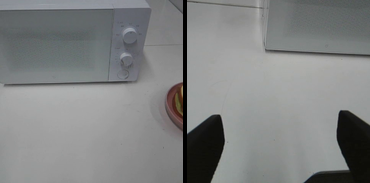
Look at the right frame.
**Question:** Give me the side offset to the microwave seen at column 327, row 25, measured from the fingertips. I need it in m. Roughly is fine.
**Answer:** 0.12 m to the right or so.

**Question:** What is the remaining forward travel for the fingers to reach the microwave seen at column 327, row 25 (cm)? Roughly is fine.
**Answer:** About 39 cm along the axis.

